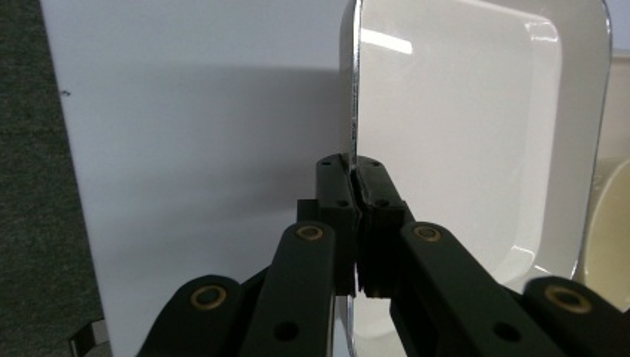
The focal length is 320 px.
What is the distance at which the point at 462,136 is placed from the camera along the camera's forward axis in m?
0.16

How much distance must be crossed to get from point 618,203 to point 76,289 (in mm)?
941

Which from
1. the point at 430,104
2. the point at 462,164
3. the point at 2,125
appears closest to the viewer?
the point at 430,104

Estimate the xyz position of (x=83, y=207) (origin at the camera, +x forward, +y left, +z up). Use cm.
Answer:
(14.3, 10.3, -1.3)

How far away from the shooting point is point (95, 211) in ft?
0.47

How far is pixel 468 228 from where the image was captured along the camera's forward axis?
17.1 cm

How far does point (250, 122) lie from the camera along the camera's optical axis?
170 mm

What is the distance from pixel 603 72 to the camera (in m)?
0.15

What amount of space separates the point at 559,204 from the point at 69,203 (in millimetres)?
848

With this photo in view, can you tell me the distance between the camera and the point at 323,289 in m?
0.06

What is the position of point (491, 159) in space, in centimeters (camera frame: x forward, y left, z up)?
(16.5, -9.0, 1.0)

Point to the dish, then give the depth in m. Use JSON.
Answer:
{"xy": [462, 134], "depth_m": 0.155}

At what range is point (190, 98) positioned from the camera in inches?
6.17

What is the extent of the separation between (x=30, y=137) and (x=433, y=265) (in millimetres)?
852

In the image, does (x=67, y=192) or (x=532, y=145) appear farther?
(x=67, y=192)

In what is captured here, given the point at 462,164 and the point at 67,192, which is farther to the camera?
the point at 67,192

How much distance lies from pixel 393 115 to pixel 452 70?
3.4 centimetres

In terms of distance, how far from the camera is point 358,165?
0.10 metres
